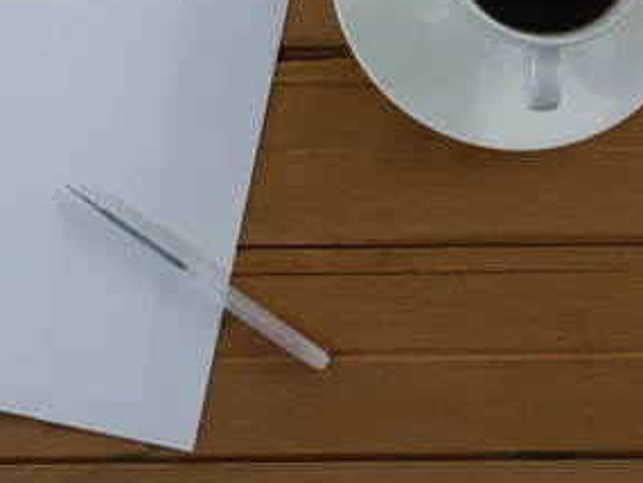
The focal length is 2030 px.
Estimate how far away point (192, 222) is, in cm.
89.8
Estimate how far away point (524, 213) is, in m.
0.902
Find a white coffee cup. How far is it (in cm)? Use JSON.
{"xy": [551, 44], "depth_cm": 81.8}
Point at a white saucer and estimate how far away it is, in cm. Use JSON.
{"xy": [436, 25], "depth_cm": 86.5}
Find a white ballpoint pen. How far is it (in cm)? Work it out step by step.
Location: (204, 276)
Endpoints: (68, 188), (326, 366)
Size in the image = √((326 - 68)² + (366 - 188)²) = 313 px
Real size ≈ 13.7 cm
Depth = focal length · real size / size in the image = 2030 · 13.7 / 313 = 88.9 cm
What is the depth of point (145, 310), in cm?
89.8
